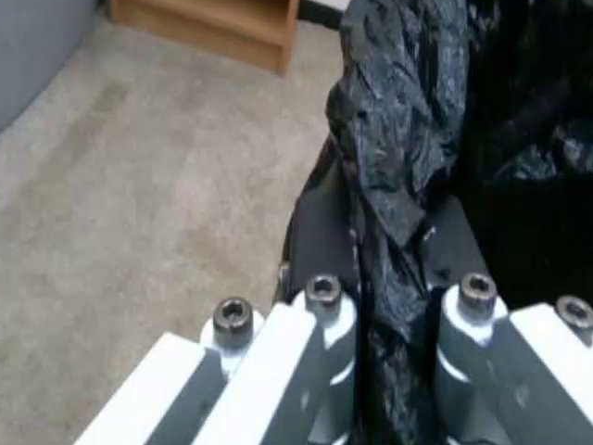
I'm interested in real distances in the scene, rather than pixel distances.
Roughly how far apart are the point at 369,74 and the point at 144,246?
1.880 feet

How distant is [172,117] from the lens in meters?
0.847

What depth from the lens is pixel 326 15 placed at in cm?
128.2

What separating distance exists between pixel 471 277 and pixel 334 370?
0.031 metres

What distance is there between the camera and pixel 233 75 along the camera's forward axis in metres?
0.992

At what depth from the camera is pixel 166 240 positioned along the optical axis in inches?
25.78

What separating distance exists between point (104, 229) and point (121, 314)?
122mm

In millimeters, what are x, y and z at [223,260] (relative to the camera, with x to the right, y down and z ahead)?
(-101, 39, 654)

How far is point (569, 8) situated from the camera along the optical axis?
150 millimetres

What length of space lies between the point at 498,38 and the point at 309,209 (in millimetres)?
87

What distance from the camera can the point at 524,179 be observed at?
174mm

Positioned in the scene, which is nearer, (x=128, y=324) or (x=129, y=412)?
(x=129, y=412)

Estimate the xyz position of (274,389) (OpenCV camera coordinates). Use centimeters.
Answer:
(-0.3, 2.0, 7.3)

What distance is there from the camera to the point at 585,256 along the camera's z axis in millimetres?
193

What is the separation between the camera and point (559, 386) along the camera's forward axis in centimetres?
6.7

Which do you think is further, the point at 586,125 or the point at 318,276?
the point at 586,125

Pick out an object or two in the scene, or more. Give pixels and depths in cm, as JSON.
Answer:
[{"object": "liner", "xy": [389, 225], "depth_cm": 10.0}]
